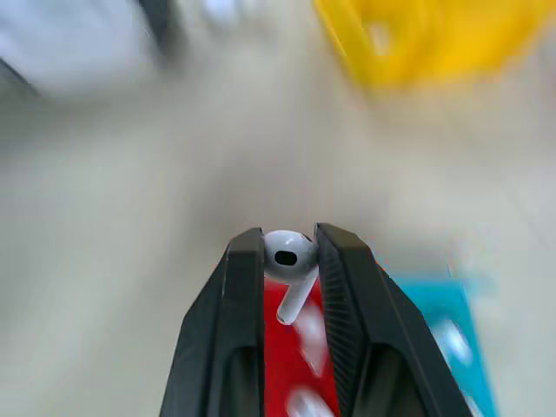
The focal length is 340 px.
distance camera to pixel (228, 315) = 2.5 inches.
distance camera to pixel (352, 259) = 2.9 inches.
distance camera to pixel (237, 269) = 2.8 inches.
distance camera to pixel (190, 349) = 2.4 inches.
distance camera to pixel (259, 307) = 2.6 inches.
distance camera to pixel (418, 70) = 11.5 inches.
